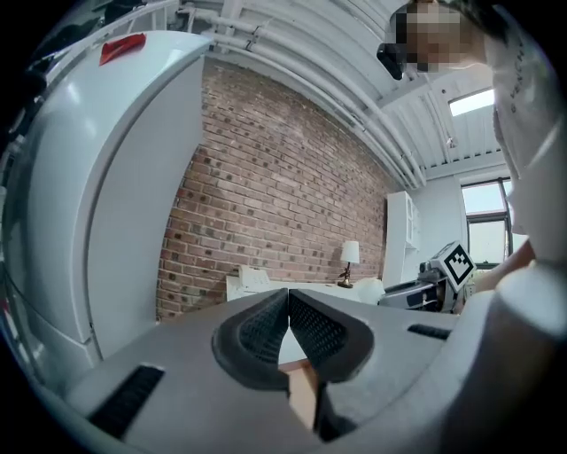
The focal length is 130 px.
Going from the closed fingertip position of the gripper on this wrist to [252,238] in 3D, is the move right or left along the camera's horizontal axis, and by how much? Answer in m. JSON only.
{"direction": "left", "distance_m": 0.208}

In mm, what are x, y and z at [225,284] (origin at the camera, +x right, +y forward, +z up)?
(-348, 710, -347)

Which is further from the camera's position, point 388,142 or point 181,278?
point 388,142

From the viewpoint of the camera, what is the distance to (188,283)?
2.027 ft

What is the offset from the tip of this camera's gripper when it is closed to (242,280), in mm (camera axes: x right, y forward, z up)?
(-198, 450, -196)

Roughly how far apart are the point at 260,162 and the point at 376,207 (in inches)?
57.32

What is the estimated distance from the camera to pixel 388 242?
140.3 cm

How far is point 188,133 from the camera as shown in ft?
1.430

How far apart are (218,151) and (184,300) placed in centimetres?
91.2

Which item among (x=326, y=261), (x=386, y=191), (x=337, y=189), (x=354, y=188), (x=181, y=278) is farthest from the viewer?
(x=386, y=191)

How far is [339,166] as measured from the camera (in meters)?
1.207

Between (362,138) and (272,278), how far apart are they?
6.495 feet

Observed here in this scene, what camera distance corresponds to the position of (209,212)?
2.291 feet

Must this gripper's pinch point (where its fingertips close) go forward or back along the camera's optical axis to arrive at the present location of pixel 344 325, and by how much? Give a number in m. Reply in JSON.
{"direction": "back", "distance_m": 0.060}

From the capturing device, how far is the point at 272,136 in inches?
35.35

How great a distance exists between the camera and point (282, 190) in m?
0.911

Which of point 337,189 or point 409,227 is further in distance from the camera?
point 409,227

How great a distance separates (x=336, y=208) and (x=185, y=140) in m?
1.144

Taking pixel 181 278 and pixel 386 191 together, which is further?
pixel 386 191

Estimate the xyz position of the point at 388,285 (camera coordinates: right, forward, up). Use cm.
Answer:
(121.2, 126.1, -70.4)

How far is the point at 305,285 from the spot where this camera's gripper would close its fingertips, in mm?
845

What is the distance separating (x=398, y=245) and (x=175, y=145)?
2.043m

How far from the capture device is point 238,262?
755 mm

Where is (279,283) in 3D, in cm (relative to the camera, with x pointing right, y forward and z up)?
(-3.4, 81.7, -37.4)

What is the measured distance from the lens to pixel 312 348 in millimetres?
67

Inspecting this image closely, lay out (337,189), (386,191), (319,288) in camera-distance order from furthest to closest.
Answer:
(386,191) > (337,189) > (319,288)

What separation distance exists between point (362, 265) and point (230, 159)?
5.052 feet
